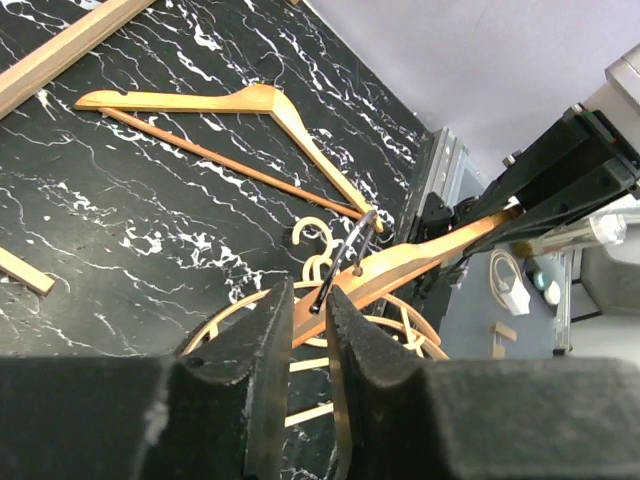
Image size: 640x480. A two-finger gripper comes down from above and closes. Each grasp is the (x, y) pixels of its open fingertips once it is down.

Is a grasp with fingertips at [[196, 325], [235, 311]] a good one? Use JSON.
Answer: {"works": false, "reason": "finger_hits_object"}

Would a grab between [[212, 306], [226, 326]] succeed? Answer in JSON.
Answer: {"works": true}

